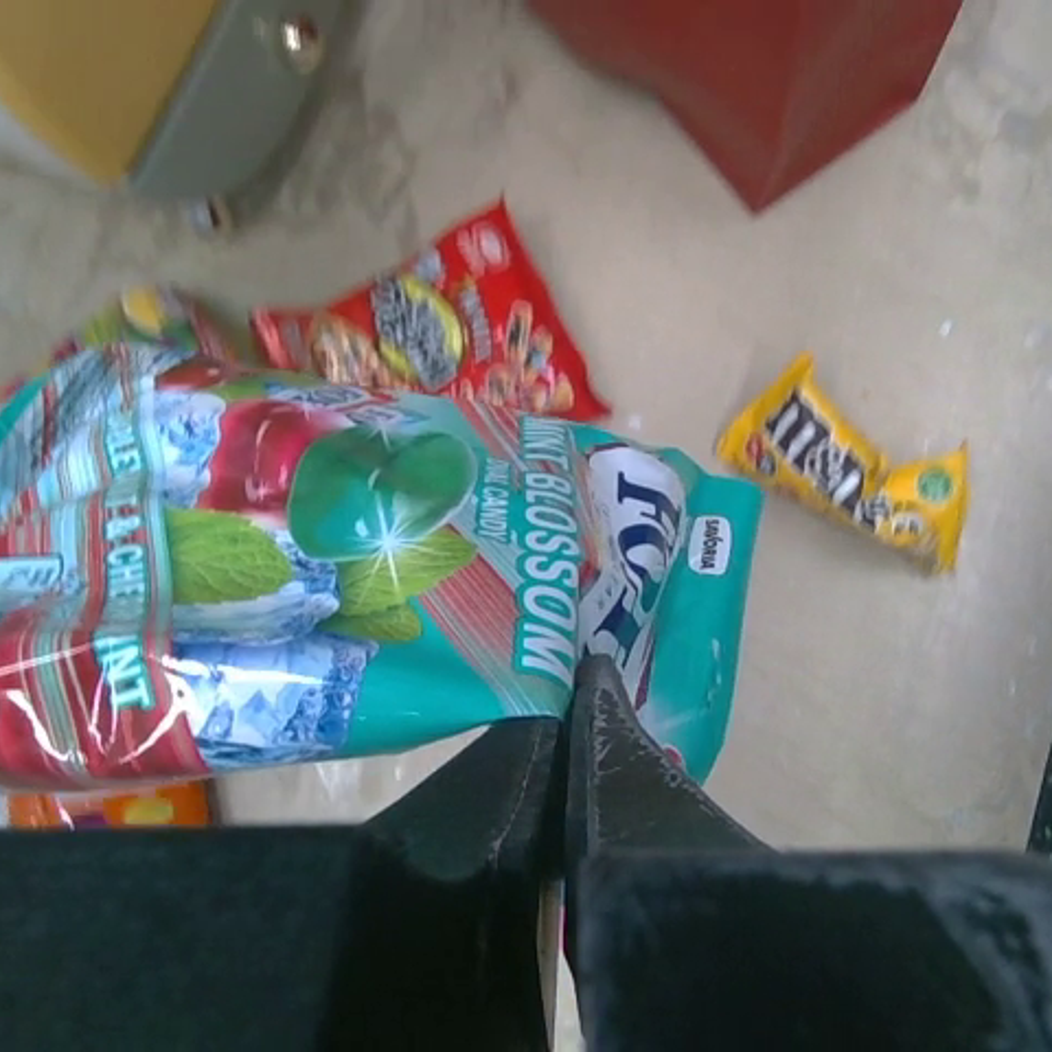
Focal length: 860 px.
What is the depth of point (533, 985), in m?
0.062
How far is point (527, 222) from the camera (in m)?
0.437
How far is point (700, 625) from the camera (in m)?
0.185
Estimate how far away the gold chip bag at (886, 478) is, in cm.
38.7
